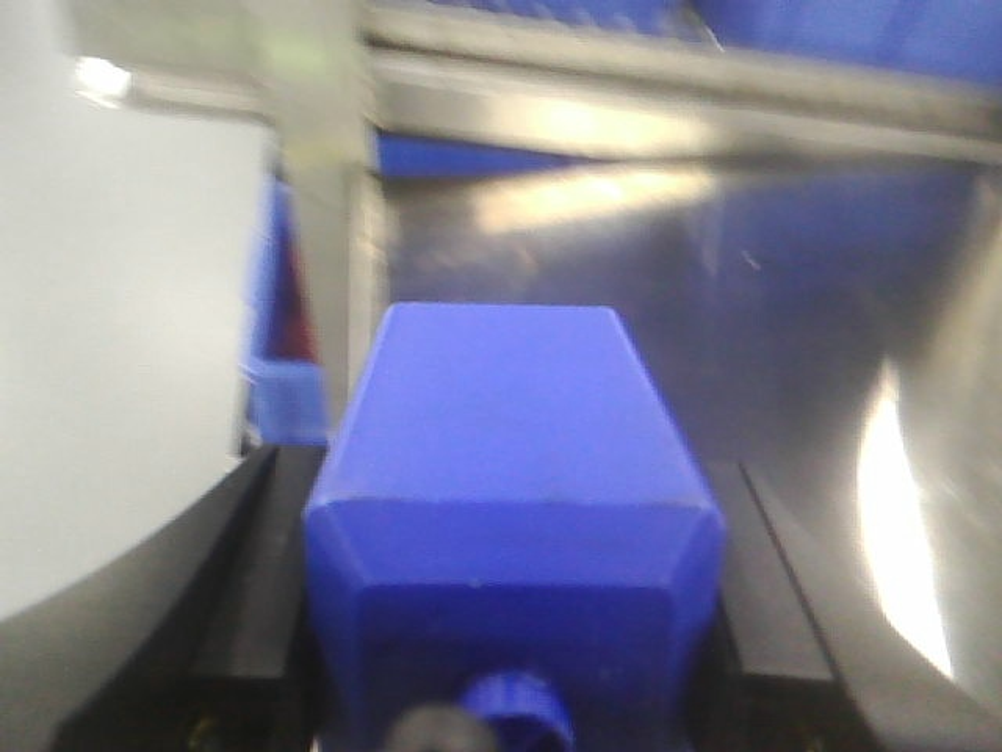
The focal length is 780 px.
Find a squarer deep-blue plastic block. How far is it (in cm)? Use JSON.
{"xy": [512, 516], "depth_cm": 7.7}
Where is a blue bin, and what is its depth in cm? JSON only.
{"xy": [937, 38], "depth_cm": 64.1}
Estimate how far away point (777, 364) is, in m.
0.442
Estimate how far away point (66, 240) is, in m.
1.537
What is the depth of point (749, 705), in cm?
7.3
